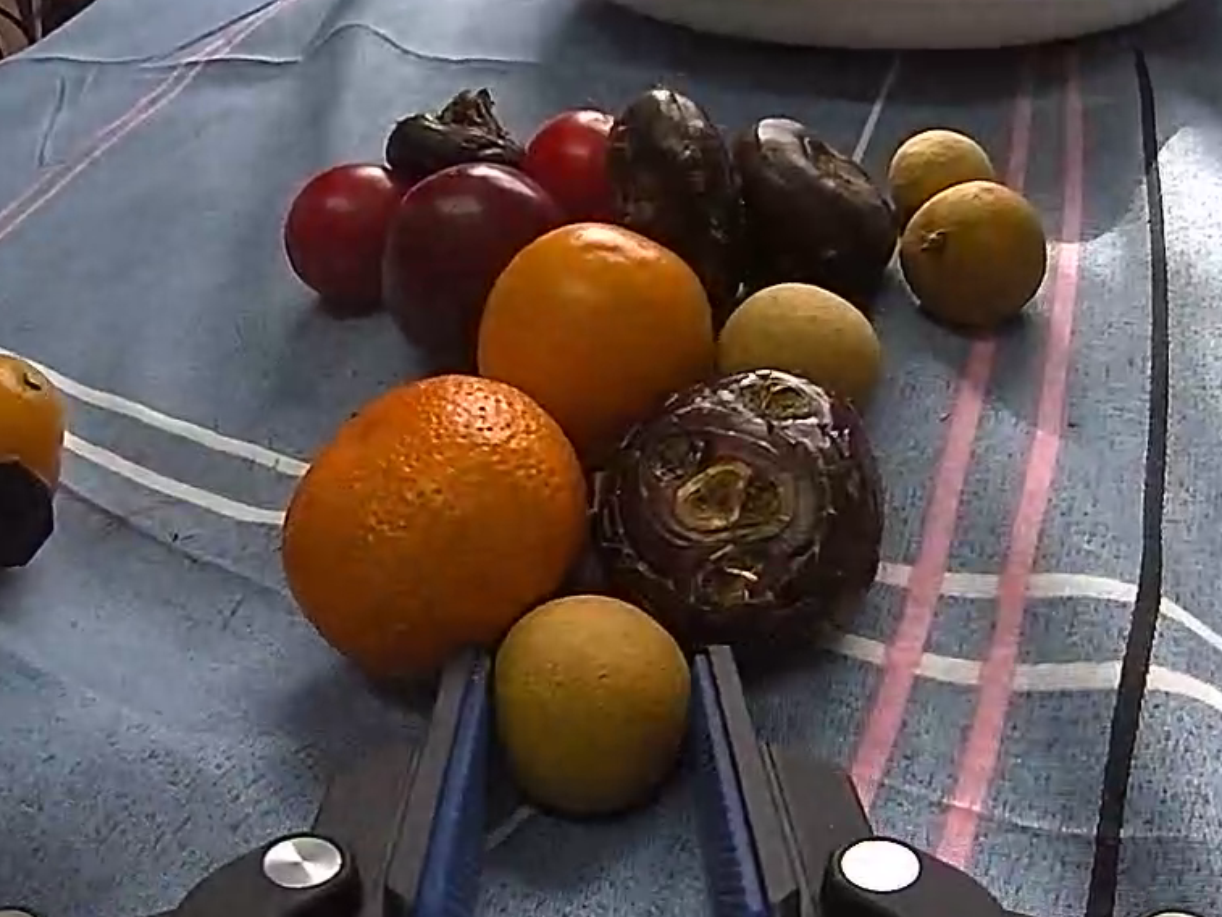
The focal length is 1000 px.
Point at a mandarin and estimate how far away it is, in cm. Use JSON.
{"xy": [436, 523], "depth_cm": 12.1}
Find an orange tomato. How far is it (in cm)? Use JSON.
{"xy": [598, 318], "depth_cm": 14.9}
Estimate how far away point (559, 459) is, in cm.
13.2
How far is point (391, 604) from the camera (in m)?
0.122
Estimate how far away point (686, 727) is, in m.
0.119
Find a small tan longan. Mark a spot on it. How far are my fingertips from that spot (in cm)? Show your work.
Where the fingertips would meet: pixel (602, 701), depth ≈ 12.9 cm
Small tan longan: pixel (590, 701), depth ≈ 11.3 cm
Ahead = object depth - fingertip depth = 11.3 - 12.9 = -1.6 cm
Right of the fingertips ≈ -0.2 cm
Down from the fingertips ≈ -0.5 cm
Total distance = √(ahead² + right² + down²) = √((-1.6)² + (-0.2)² + (-0.5)²) = 1.7 cm
